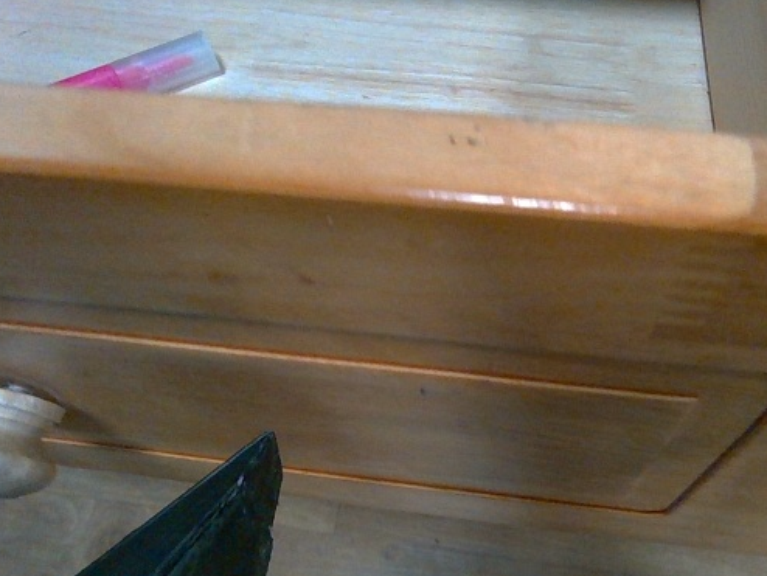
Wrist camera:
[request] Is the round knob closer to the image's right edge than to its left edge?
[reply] No
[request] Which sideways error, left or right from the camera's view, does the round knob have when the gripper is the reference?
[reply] Left
